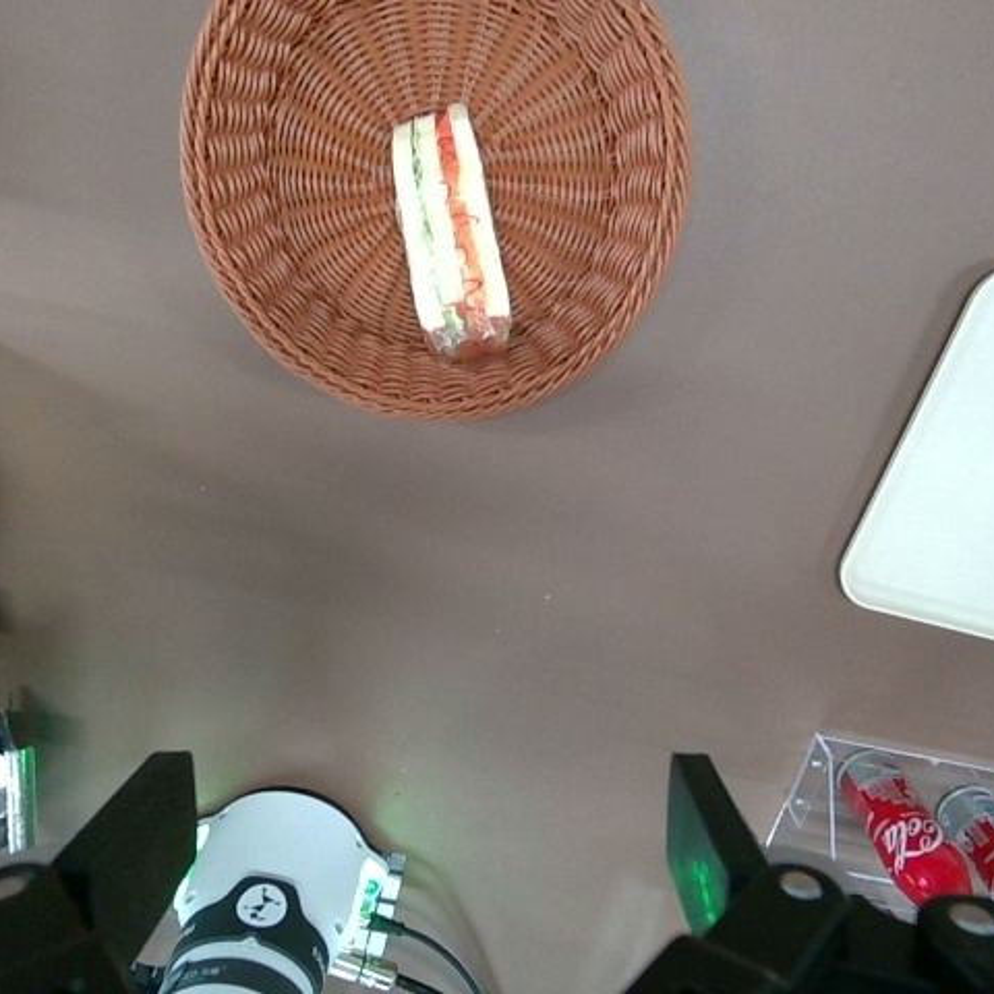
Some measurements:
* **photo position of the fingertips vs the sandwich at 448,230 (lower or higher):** lower
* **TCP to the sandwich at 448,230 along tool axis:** 0.31 metres
